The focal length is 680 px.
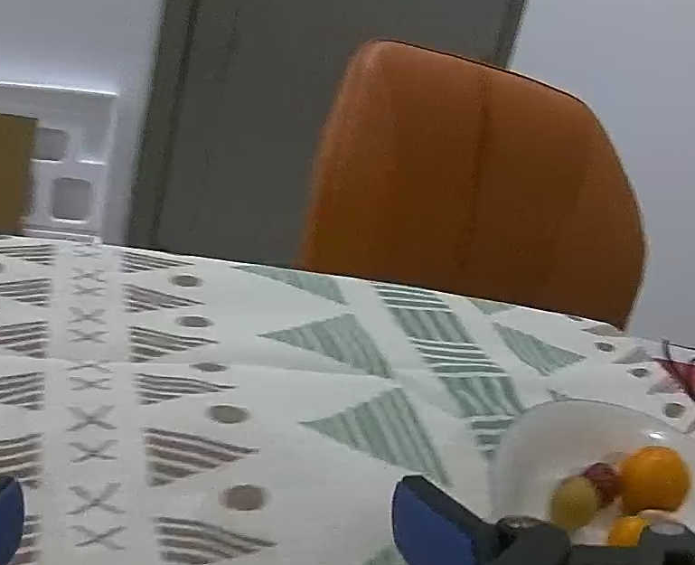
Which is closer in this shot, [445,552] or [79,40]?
[445,552]

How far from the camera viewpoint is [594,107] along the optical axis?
4.552 ft

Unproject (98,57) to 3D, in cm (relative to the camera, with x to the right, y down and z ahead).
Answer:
(-56.5, -54.2, 145.0)

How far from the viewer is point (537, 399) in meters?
0.418

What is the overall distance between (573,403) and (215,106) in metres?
1.396

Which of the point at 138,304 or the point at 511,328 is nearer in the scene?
the point at 138,304

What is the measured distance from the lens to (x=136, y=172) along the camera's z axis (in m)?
1.601

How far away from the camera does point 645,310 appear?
119.9 cm

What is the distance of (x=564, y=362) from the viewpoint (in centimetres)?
47.9

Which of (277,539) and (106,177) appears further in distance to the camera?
(106,177)

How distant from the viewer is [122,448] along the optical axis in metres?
0.271

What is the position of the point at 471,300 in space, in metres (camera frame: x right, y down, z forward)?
(0.099, 0.013, 0.529)

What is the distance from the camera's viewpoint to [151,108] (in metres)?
1.540

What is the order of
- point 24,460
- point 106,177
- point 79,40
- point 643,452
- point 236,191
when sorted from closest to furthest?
point 24,460 < point 643,452 < point 79,40 < point 106,177 < point 236,191

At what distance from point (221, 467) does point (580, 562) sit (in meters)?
0.213

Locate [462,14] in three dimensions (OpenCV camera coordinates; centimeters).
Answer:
(31.7, -68.5, 162.6)

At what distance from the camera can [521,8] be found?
165.0cm

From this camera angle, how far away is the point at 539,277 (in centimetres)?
83.1

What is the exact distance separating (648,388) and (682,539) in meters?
0.418

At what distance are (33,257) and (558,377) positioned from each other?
1.183 feet

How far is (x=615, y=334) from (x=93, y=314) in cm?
42.2

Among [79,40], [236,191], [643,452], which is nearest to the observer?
[643,452]

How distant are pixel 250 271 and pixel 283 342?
9.1cm
